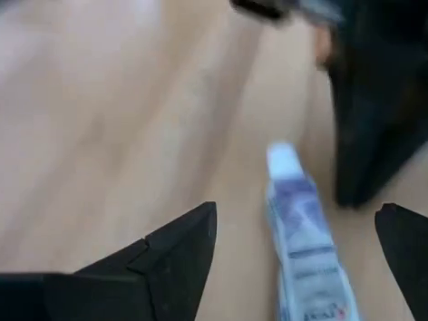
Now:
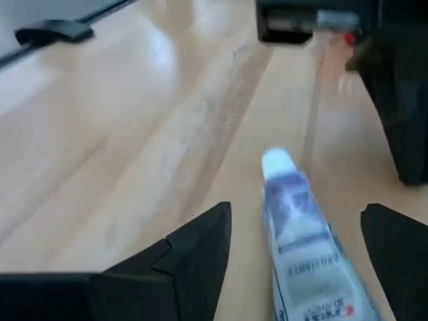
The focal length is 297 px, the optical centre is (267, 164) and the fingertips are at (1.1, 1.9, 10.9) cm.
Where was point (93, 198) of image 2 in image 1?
[99, 191]
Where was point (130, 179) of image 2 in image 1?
[132, 171]
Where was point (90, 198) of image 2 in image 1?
[95, 191]
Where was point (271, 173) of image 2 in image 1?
[279, 173]
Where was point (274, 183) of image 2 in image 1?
[284, 186]
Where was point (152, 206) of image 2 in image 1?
[155, 201]
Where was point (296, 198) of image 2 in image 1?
[307, 206]
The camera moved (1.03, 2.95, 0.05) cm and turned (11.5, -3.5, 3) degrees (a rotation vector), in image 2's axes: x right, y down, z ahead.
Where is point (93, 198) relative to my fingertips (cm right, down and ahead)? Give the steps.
Match in image 1: (99, 191)
Lens distortion: small
With the camera's turn undone = (99, 191) rotated by (-11.5, 3.5, -3) degrees = (119, 260)
Disparity in y = 260 − 198 = 62 px
Pixels from centre = 260 − 164 = 96 px
Depth = (focal length × move down − pixels from centre × move ahead) / disparity = (297 × 2.95 − 96 × 0.05) / 62 = (876.15 − 4.8) / 62 = 871.35 / 62 = 14.1 cm
Right of the camera = (x − centre x) × depth / focal length = (93 − 267) × 14.1 / 297 = -8.3 cm
Down from the camera = (y − centre y) × depth / focal length = (198 − 164) × 14.1 / 297 = 1.6 cm
Offset = (right, down, depth) − fingertips = (-8.3, 1.6, 14.1) − (1.1, 1.9, 10.9) = (-9.4, -0.3, 3.2) cm
Would closing now pinch that exact spot? no
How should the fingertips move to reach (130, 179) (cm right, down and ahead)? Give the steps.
Match in image 1: (132, 171)
Lens distortion: small
With the camera's turn undone = (132, 171) rotated by (-11.5, 3.5, -3) degrees = (152, 237)
Disparity in y = 237 − 179 = 58 px
Pixels from centre = 237 − 164 = 73 px
Depth = (focal length × move down − pixels from centre × move ahead) / disparity = (297 × 2.95 − 73 × 0.05) / 58 = (876.15 − 3.65) / 58 = 872.5 / 58 = 15.0 cm
Right of the camera = (x − centre x) × depth / focal length = (130 − 267) × 15.0 / 297 = -6.9 cm
Down from the camera = (y − centre y) × depth / focal length = (179 − 164) × 15.0 / 297 = 0.8 cm
Offset = (right, down, depth) − fingertips = (-6.9, 0.8, 15.0) − (1.1, 1.9, 10.9) = (-8.0, -1.1, 4.1) cm
Would closing now pinch that exact spot? no
